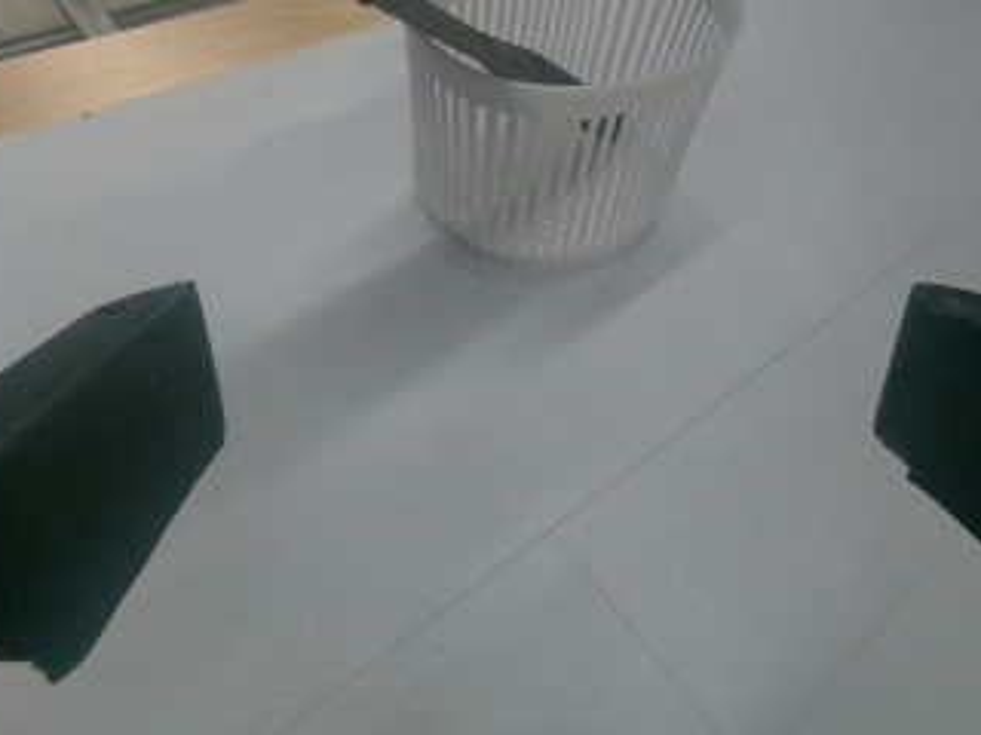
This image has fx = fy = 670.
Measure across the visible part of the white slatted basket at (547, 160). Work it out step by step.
True size: about 11.1 cm
Edge pixels: (415, 130), (691, 130)
Apparent size = 691 - 415 = 276 px
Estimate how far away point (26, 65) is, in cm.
37.1
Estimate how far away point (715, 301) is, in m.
0.300
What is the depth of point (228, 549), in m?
0.214
